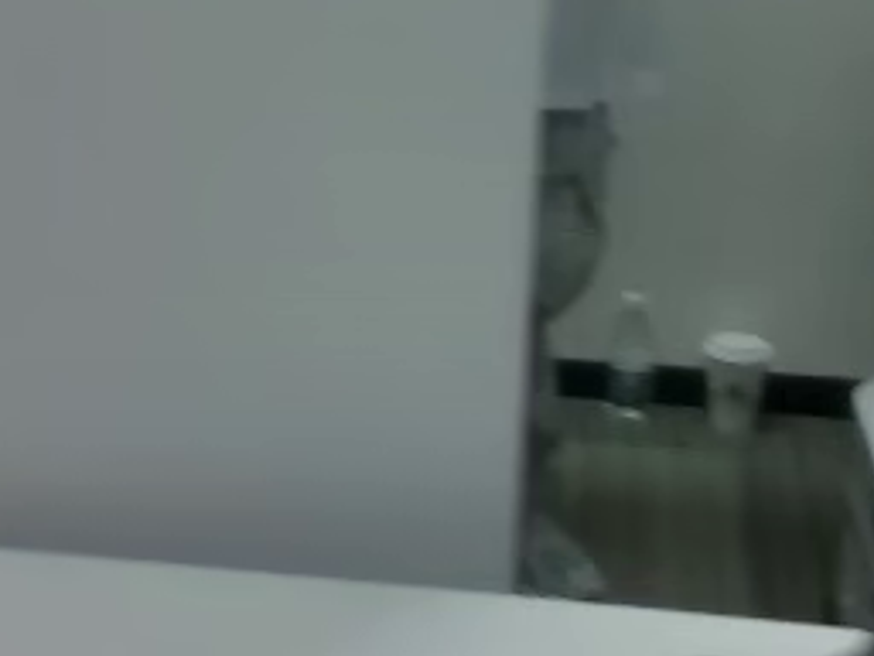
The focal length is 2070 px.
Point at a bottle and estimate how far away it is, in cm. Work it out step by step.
Location: (633, 353)
Edge pixels: (633, 295), (633, 425)
Span in pixels = 425 − 295 = 130 px
True span ≈ 18.2 cm
Distance = focal length × true span / span in pixels = 2070 × 18.2 / 130 = 289.8 cm
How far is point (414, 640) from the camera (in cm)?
73.3
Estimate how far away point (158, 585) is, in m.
0.774
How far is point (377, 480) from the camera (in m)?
0.828
